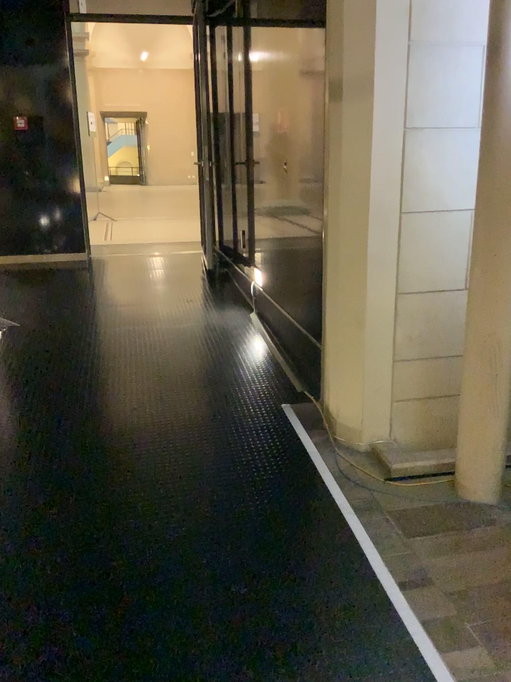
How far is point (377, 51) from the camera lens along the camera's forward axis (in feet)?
9.11

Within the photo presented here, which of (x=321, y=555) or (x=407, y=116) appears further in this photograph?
(x=407, y=116)

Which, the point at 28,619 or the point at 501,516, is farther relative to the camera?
the point at 501,516

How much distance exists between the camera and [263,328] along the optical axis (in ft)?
15.4

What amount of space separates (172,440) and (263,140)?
6.98ft

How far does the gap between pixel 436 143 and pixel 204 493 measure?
1962 millimetres

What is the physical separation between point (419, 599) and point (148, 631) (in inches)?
37.4

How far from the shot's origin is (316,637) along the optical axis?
200 cm

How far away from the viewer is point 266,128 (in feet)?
13.4

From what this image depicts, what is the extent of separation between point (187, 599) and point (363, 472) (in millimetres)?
1268

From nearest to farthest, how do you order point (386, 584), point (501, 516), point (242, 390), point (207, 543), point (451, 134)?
point (386, 584) → point (207, 543) → point (501, 516) → point (451, 134) → point (242, 390)

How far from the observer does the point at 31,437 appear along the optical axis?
3216 millimetres

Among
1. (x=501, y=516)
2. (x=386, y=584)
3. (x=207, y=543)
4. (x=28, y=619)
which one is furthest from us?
(x=501, y=516)

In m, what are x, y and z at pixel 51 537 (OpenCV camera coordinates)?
(-0.79, 0.76, 2.47)

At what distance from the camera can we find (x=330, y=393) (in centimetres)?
342

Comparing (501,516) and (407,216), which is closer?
(501,516)

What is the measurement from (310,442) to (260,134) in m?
2.13

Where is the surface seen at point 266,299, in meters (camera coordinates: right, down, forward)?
(0.08, -0.32, 4.81)

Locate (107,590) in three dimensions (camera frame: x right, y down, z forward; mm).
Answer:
(-515, 867, 2212)

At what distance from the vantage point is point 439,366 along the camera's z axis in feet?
10.9

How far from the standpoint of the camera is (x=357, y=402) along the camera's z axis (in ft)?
10.7

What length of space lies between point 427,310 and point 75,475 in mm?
1907

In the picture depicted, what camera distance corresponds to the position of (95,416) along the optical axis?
3416 mm
